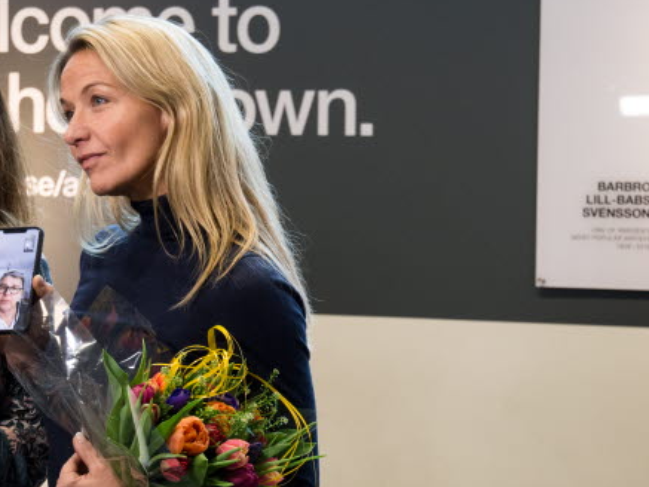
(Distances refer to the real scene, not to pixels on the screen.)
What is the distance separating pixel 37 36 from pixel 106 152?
224cm

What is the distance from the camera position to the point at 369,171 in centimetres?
342

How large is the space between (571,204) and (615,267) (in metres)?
0.23

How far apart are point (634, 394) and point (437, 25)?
1275 mm

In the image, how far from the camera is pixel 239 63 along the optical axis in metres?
3.52

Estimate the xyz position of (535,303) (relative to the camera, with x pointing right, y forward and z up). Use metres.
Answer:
(0.65, 3.30, -0.18)

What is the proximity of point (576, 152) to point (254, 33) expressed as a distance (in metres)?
1.10

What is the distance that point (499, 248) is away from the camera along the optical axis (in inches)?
130

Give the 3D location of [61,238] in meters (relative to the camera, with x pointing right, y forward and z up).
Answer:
(-0.90, 3.72, 0.02)

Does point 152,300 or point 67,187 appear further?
point 67,187

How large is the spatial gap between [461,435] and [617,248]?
2.47 feet

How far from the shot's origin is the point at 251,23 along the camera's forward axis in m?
3.50

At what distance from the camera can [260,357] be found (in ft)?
4.95

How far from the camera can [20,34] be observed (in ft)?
12.2

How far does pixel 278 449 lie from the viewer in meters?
1.43

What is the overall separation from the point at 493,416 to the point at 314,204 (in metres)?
0.88

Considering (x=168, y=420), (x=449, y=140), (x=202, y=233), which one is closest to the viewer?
(x=168, y=420)

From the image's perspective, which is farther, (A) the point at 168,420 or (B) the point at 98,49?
(B) the point at 98,49

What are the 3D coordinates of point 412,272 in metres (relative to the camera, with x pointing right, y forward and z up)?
(0.28, 3.39, -0.09)

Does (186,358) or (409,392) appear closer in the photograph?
(186,358)

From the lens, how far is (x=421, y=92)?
3357 mm

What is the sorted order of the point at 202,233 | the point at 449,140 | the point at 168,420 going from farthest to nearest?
the point at 449,140, the point at 202,233, the point at 168,420

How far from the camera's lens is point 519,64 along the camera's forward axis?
3.27 metres
